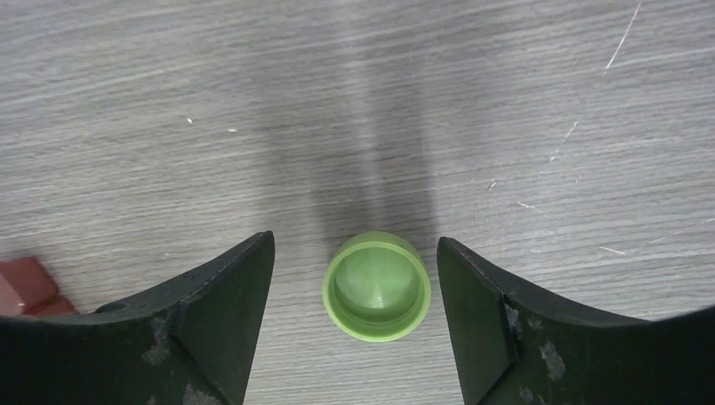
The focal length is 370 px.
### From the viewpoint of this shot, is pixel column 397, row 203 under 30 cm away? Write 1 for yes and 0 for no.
1

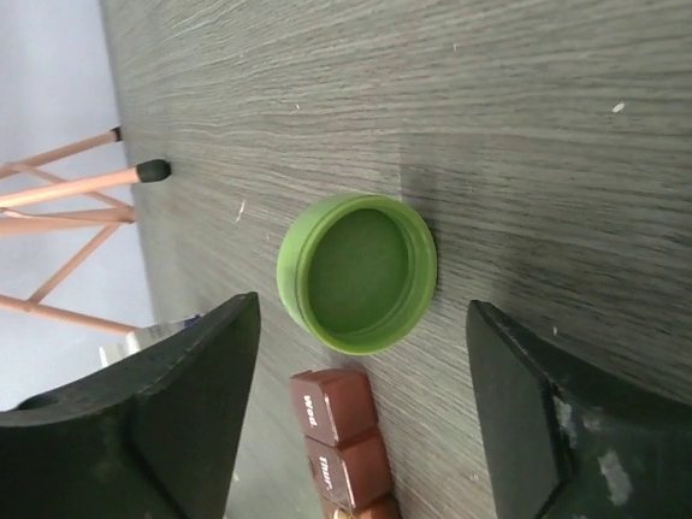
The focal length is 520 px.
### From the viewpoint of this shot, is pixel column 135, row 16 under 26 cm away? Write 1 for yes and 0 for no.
0

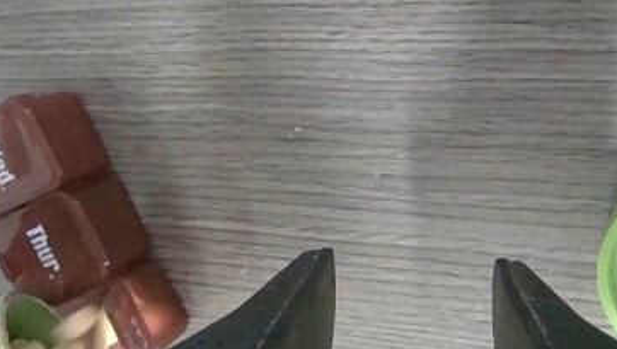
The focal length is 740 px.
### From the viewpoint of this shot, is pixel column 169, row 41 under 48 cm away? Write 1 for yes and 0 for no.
1

